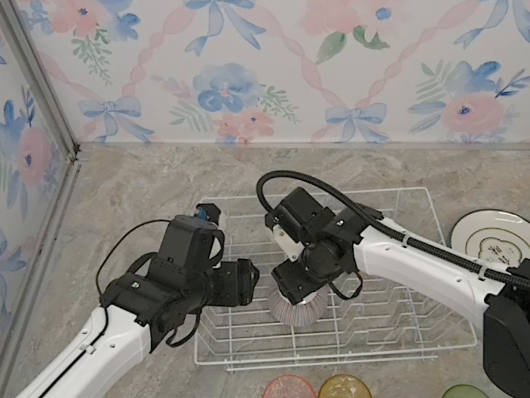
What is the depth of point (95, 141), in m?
1.25
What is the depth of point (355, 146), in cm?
124.9
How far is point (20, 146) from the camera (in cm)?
107.2
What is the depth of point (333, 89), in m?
1.15
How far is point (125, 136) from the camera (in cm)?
124.4
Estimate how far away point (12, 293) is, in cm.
103.1
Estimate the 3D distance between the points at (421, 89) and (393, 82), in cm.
6.7
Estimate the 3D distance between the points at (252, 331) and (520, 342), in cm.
53.2
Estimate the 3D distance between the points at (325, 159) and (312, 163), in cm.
3.2
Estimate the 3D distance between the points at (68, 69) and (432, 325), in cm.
91.0
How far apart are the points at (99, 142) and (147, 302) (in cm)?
79.5
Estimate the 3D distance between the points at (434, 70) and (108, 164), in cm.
76.9
